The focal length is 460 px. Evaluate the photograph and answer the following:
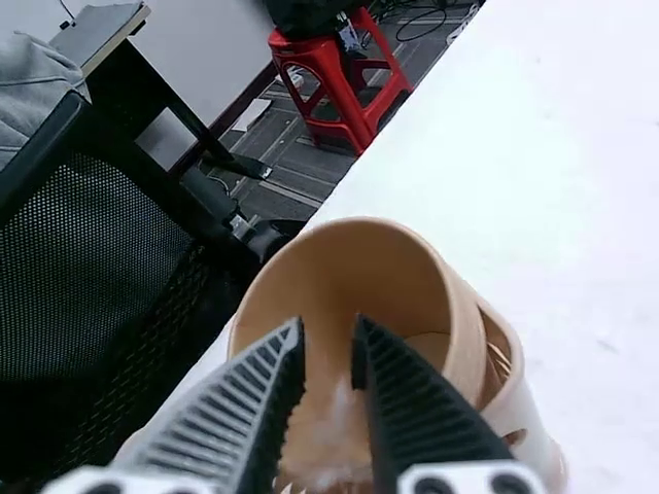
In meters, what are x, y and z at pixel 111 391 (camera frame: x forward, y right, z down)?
(0.606, -0.284, 0.189)

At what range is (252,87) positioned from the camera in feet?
6.723

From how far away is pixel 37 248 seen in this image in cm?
45.0

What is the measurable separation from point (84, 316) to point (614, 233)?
1.768 feet

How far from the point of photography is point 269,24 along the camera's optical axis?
1.996m

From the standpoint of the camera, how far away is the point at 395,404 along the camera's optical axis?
98mm

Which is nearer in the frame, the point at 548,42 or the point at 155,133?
the point at 548,42

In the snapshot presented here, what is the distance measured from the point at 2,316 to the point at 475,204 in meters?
0.461

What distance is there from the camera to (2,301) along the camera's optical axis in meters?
0.452

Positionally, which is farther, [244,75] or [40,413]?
[244,75]

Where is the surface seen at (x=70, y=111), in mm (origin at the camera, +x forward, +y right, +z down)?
(390, -217, -112)

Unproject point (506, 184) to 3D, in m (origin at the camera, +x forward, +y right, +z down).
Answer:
(0.351, 0.132, -0.046)

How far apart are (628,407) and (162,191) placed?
19.07 inches

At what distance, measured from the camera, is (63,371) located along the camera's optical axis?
55.4 cm

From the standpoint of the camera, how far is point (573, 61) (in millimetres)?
384

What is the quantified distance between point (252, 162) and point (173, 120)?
1.236 feet

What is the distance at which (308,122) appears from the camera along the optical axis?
1.619 m

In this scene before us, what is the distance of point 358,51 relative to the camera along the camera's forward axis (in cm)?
142.9

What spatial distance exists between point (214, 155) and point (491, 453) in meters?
1.844

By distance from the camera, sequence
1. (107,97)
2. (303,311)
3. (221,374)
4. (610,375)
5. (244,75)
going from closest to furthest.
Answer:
(221,374) → (303,311) → (610,375) → (107,97) → (244,75)

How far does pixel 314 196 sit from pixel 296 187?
0.102m

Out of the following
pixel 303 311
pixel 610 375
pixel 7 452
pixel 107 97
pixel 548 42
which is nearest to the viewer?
pixel 303 311

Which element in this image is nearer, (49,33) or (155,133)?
(49,33)
